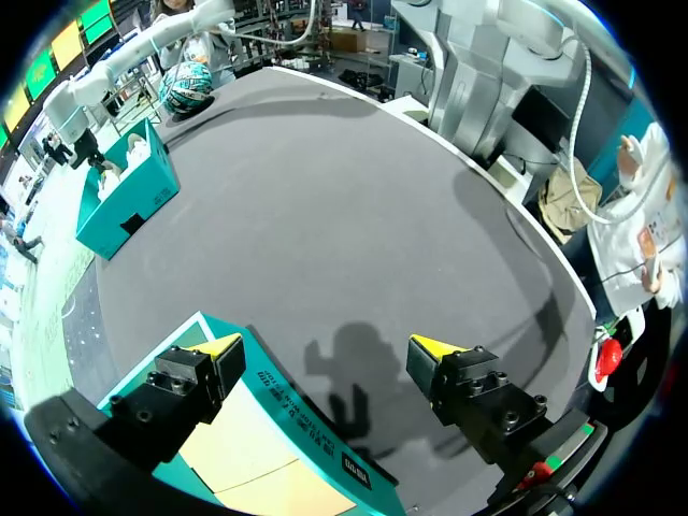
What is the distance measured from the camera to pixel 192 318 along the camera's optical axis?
201 millimetres

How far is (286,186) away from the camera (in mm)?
447

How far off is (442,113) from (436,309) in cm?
79.1

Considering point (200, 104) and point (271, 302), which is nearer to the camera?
point (271, 302)

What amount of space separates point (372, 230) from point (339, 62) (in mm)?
3287

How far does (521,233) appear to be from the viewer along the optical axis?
0.40 m

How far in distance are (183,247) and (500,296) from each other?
2.081 ft

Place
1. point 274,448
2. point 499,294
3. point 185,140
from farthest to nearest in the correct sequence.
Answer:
point 185,140 → point 499,294 → point 274,448

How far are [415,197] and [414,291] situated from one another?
7.79 inches

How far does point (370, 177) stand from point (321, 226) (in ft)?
0.51

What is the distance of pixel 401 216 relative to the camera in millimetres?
413

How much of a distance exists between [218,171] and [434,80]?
0.86 meters

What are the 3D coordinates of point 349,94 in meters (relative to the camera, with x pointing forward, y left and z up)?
(0.627, -0.044, 0.554)

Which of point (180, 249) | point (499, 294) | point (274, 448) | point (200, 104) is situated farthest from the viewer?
point (200, 104)

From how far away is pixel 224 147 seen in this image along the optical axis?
0.52m

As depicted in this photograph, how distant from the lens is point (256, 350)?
0.958 ft

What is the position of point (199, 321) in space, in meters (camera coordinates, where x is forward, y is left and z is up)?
(0.200, 0.143, -0.067)

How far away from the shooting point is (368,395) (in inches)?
11.47

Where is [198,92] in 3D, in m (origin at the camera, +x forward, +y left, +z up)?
(0.561, 0.517, 0.613)

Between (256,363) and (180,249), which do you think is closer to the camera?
(256,363)

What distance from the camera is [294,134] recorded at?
1.717 feet

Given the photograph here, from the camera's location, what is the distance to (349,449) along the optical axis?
0.24m

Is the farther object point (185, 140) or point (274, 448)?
point (185, 140)
